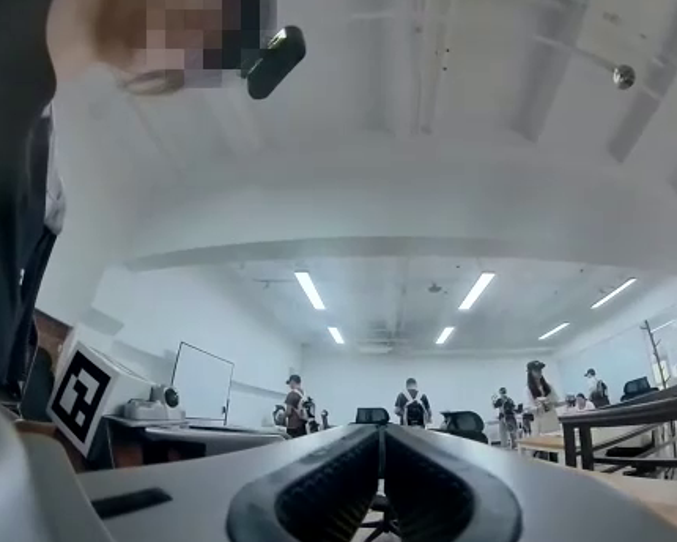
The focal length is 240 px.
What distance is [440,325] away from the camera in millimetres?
5631

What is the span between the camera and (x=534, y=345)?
487.2 cm

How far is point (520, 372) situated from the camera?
15.148ft

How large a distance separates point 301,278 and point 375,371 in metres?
3.373

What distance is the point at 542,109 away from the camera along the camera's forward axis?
1.643 metres

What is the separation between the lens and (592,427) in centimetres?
58.6

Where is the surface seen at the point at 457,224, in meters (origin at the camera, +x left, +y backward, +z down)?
(-0.807, -1.517, -0.344)

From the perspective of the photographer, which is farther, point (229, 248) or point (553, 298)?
point (553, 298)

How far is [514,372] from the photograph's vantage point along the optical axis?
4.658 meters

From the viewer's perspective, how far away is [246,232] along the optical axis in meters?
1.810

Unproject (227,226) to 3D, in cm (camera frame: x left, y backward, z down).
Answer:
(88.9, -189.5, -36.9)

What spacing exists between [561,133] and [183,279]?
5335 millimetres

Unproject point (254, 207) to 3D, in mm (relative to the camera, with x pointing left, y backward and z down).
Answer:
(688, -1947, -522)

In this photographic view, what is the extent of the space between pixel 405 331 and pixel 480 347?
81.38 inches

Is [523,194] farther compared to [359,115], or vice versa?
[359,115]

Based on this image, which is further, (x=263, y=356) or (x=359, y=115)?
(x=263, y=356)

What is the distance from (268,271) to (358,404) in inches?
143.71

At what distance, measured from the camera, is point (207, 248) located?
71.94 inches

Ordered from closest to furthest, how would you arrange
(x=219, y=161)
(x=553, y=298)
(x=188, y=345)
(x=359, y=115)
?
(x=359, y=115)
(x=219, y=161)
(x=188, y=345)
(x=553, y=298)

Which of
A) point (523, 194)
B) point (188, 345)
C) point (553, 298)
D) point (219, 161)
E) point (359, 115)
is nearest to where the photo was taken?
point (523, 194)

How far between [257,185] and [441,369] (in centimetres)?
542.5

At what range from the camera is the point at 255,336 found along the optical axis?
4982mm

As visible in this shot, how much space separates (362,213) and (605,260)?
2167 millimetres
